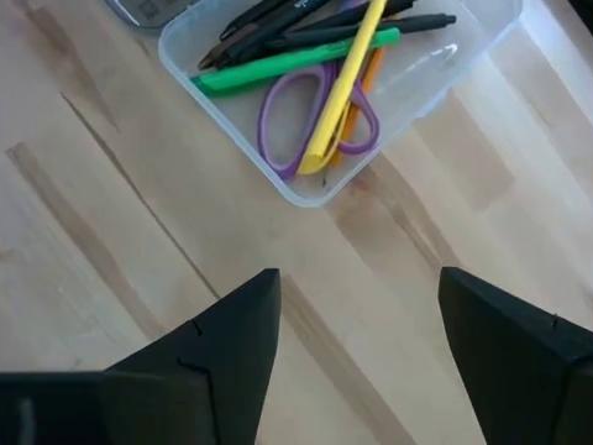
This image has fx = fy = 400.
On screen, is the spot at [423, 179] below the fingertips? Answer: no
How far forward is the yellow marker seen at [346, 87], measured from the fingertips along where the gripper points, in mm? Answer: 169 mm
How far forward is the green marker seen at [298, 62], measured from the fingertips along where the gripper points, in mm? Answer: 177 mm
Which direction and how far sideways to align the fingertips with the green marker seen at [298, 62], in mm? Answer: left by 32 mm
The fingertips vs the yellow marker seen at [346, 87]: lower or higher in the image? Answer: lower
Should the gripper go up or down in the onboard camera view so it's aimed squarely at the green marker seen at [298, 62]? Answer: up
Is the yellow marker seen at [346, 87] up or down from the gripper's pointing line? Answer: up
